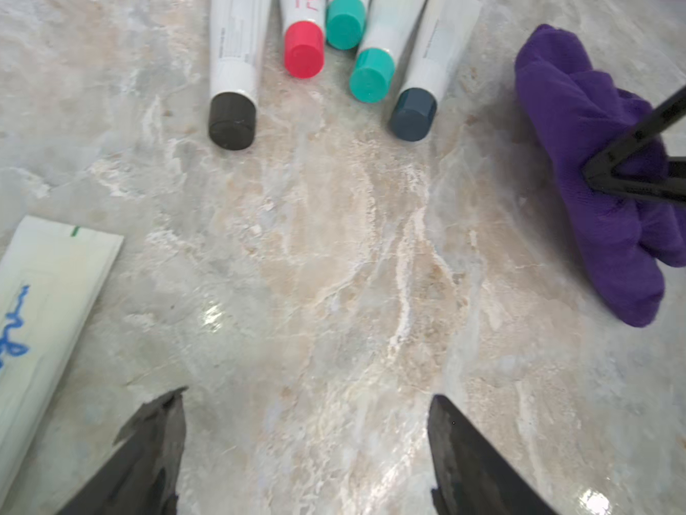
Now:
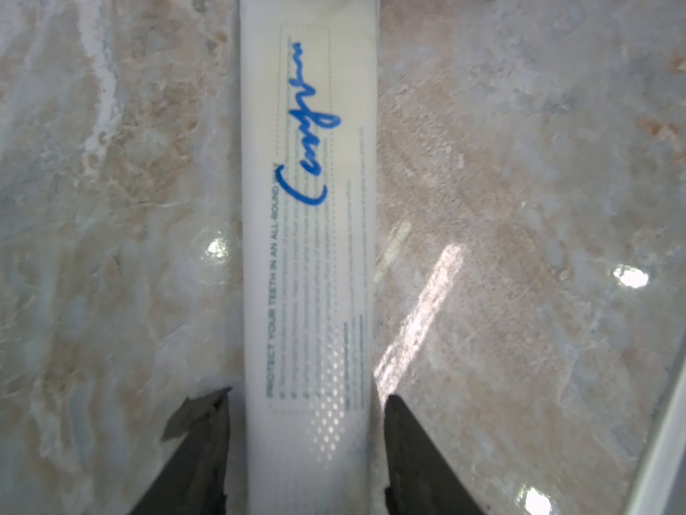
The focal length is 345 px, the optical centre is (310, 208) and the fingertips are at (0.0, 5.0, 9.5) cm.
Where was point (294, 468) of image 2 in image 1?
out of view
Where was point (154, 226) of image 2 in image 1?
[418, 403]
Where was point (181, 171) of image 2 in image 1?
[435, 374]
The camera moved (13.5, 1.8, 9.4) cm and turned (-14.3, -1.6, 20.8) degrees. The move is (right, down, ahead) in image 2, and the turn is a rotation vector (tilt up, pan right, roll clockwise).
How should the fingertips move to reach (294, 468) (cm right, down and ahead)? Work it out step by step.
Match in image 1: out of view, so can't triangulate
Depth ≈ 8.7 cm
Right of the camera ≈ -0.4 cm
Down from the camera ≈ 6.1 cm
Offset = (right, down, depth) - fingertips = (-0.4, 6.1, 8.7) - (0.0, 5.0, 9.5) = (-0.4, 1.1, -0.8) cm
Between the fingers? yes
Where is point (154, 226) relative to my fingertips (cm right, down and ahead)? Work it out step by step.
Match in image 1: (418, 403)
Lens distortion: small
Without the rotation = (418, 403) rotated by (14.3, 1.6, -20.8) degrees = (462, 258)
Parallax in x = 462 - 154 = 308 px
Pixels from centre = 462 - 310 = 152 px
Depth = (focal length · move right - pixels from centre · move ahead) / parallax = (345 · 13.5 - 152 · 9.4) / 308 = (4657.5 - 1428.8) / 308 = 3228.7 / 308 = 10.5 cm
Right of the camera = (x - centre x) · depth / focal length = (154 - 310) · 10.5 / 345 = -4.7 cm
Down from the camera = (y - centre y) · depth / focal length = (226 - 208) · 10.5 / 345 = 0.5 cm
Offset = (right, down, depth) - fingertips = (-4.7, 0.5, 10.5) - (0.0, 5.0, 9.5) = (-4.7, -4.5, 1.0) cm
Between the fingers? no
